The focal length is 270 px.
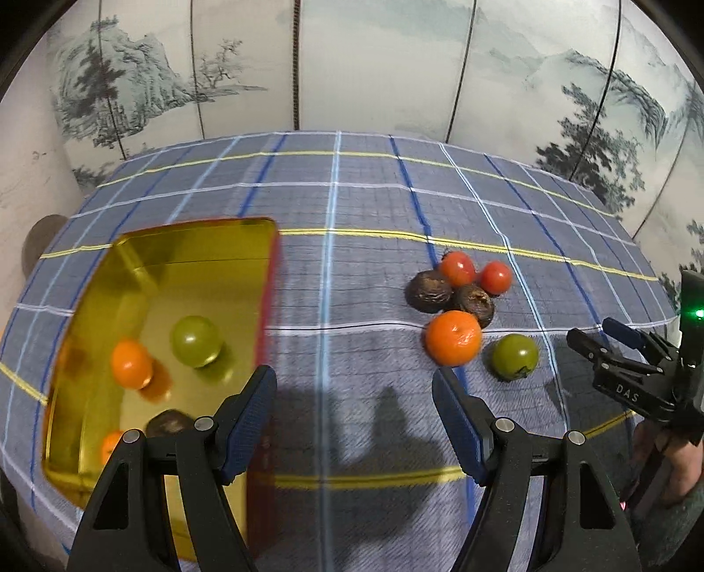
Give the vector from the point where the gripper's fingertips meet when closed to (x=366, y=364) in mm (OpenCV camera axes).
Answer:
(10, 12, 53)

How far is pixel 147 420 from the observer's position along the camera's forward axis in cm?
13.9

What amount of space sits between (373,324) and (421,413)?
0.07m

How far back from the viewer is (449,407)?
9.2cm

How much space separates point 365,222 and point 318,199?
69mm

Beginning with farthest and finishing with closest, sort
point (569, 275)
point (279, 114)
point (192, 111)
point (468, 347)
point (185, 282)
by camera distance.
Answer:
point (192, 111)
point (279, 114)
point (569, 275)
point (185, 282)
point (468, 347)

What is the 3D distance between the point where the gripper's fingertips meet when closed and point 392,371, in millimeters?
59

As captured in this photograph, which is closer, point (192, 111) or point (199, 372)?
point (199, 372)

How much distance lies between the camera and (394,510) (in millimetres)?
123

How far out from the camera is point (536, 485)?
125 mm

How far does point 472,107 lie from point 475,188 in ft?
1.79

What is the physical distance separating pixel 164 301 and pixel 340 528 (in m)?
0.23

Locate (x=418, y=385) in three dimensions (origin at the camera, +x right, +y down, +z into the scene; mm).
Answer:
(45, 60, 174)

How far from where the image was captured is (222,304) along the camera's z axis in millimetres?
205

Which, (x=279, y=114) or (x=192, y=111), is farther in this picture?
(x=192, y=111)

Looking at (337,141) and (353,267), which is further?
(337,141)

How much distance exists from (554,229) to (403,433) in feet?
1.25

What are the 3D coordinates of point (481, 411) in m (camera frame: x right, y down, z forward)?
(0.044, 0.039, 0.078)

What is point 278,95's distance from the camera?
0.65 meters

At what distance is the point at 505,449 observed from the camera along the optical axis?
0.194 feet

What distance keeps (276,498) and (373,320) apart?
145mm

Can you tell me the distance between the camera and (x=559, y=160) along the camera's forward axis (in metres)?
0.64

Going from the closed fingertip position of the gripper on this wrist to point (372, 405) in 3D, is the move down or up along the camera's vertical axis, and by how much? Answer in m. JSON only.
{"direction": "down", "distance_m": 0.036}

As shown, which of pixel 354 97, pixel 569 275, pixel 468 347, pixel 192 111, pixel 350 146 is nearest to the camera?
pixel 468 347

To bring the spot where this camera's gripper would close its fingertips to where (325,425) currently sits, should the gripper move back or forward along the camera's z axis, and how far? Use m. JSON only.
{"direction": "forward", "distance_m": 0.027}

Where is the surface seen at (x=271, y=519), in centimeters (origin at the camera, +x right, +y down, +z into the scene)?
(-4.9, 13.3, 11.6)

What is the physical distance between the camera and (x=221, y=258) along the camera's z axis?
0.759ft
